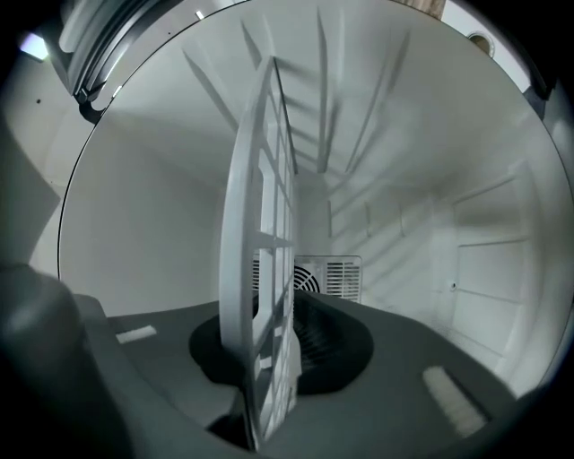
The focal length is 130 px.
Query: How far off is the vent grille seen at (336, 273) from whoever took this picture, in millimeters?
Result: Its depth is about 174 millimeters.
Query: Depth check: is the surface at (402, 198) in front of the surface at (392, 149) from the camera's point of view?
Result: no
Query: Give me the depth of the surface at (205, 130). Measure in millimeters.
Result: 104 millimeters, roughly.
Query: Estimate the distance that separates the vent grille seen at (336, 273) and the surface at (404, 278). Measure in millimeters.
Result: Approximately 110 millimeters.
Query: what is distance of the surface at (179, 149) to the camera
Measure in millimeters.
Result: 122 millimeters from the camera.
Query: I want to know how far the surface at (364, 155) is from the camera. Measure in millimeters.
Result: I'd estimate 141 millimeters.
Query: I wonder if the surface at (404, 278) is further away from the camera than the surface at (228, 134).
Result: yes
